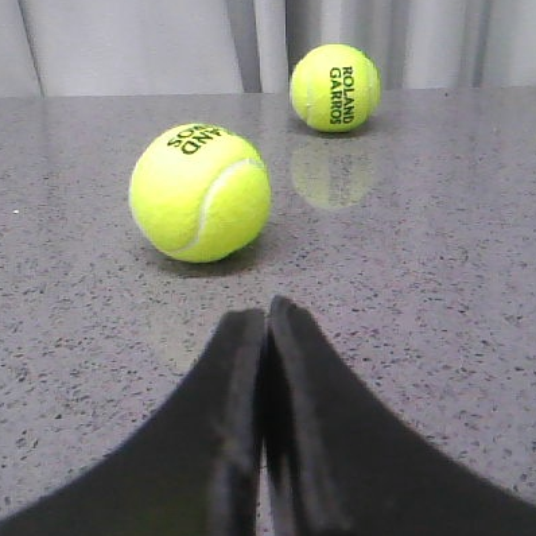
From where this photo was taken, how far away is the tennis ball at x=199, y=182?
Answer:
Approximately 29.5cm
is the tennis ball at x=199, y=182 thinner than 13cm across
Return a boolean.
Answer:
True
